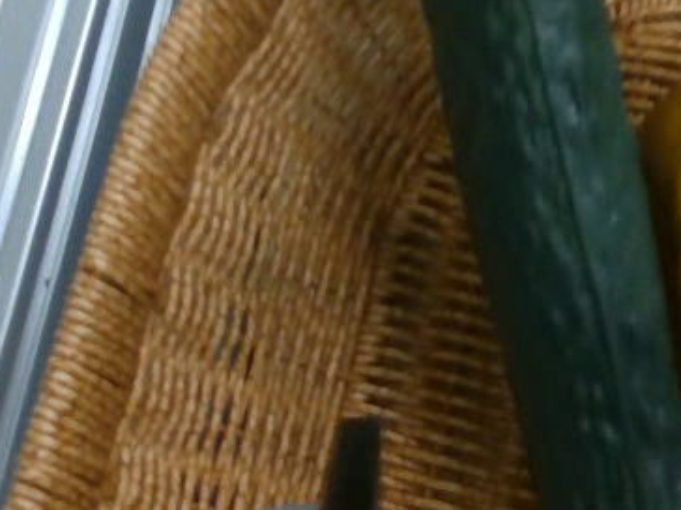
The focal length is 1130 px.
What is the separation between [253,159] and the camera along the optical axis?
0.276m

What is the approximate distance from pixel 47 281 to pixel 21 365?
30 mm

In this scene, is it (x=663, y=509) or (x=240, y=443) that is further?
(x=240, y=443)

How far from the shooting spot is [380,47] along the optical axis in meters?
0.289

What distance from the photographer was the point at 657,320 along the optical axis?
22.0 centimetres

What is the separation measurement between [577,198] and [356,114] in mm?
90

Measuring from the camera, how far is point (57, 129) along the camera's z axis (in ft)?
1.367

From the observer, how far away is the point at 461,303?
0.938ft

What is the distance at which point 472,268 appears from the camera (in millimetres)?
287

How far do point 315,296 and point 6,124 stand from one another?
0.187 m

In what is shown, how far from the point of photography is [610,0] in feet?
0.948

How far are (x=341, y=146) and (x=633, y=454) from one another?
0.116 meters

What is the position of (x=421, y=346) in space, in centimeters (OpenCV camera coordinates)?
(2.1, 2.3, 28.6)

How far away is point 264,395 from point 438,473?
0.047 metres

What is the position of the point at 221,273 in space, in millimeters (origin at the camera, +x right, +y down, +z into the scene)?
(-28, 4, 269)

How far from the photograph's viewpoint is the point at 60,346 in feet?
0.786

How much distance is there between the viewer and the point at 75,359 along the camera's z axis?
239mm

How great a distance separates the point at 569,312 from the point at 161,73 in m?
0.103

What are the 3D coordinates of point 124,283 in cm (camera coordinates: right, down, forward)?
(-4.6, 0.6, 24.7)

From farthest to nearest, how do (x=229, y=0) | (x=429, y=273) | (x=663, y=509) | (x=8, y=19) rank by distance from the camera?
1. (x=8, y=19)
2. (x=429, y=273)
3. (x=229, y=0)
4. (x=663, y=509)

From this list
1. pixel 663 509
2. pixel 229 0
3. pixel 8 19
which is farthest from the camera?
pixel 8 19

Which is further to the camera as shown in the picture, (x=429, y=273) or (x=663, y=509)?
(x=429, y=273)

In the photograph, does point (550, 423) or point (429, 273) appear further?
point (429, 273)
